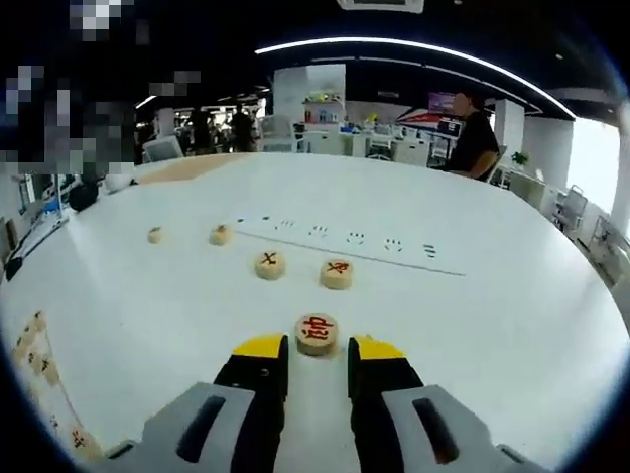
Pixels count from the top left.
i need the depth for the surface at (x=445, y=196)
393 mm from the camera.
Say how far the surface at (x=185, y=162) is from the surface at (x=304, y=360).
993 mm or so.
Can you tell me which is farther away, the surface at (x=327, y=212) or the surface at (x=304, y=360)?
Farther: the surface at (x=327, y=212)
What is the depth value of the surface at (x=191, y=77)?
I'd estimate 3300 mm.
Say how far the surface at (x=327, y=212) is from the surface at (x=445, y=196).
About 283 mm.
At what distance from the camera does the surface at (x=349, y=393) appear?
It's roughly 93 mm from the lens.
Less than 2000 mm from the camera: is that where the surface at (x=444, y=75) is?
No
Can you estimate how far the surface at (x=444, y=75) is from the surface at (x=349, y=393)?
Close to 5947 mm.
